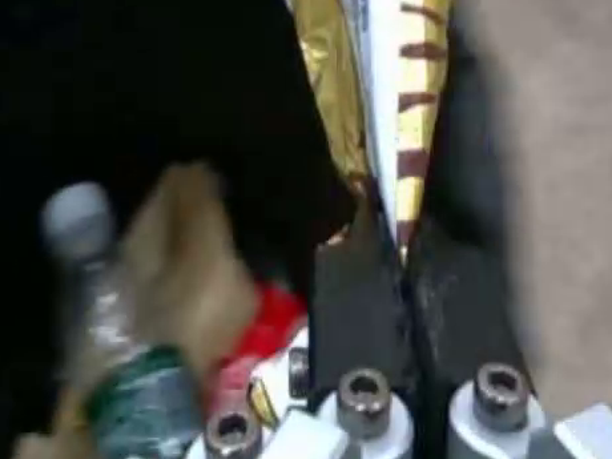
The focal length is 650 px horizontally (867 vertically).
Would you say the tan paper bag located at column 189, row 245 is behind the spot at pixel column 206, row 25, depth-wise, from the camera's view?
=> yes
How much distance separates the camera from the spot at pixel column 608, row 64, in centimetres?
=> I'd estimate 69.1 cm.
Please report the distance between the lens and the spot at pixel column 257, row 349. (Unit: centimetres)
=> 40.9 cm.
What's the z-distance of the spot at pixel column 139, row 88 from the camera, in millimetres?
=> That's 351 mm.
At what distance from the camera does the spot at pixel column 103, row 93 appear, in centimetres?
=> The spot at pixel column 103, row 93 sits about 34.2 cm away.
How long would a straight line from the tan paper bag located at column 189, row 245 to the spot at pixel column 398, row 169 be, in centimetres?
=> It comes to 30.3 cm.
